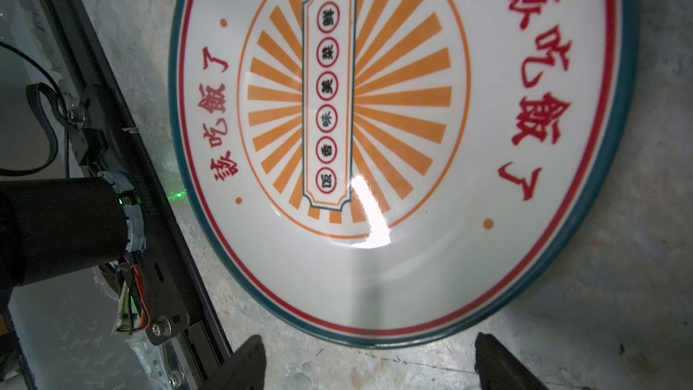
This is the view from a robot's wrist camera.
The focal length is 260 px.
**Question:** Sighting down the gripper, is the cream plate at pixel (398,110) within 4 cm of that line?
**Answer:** No.

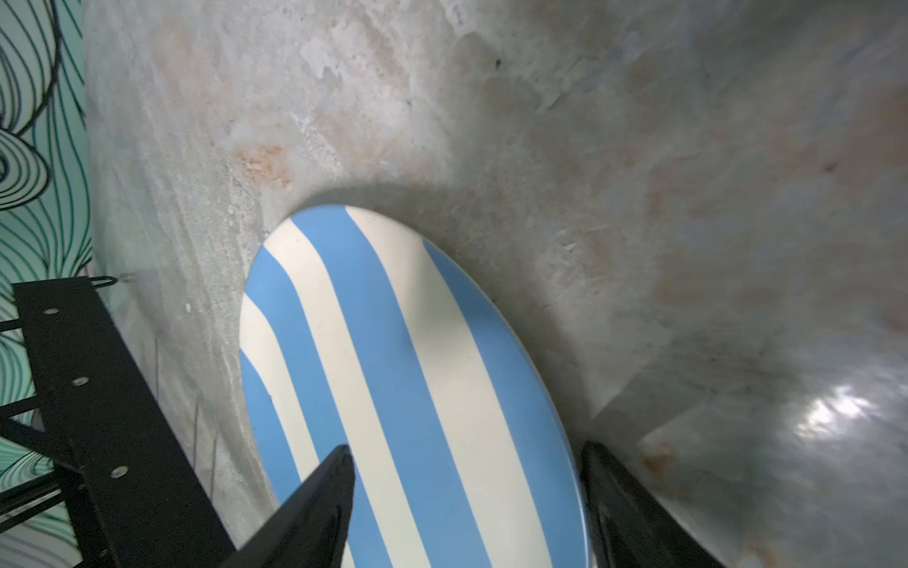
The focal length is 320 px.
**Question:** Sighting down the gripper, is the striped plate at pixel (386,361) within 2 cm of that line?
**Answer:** No.

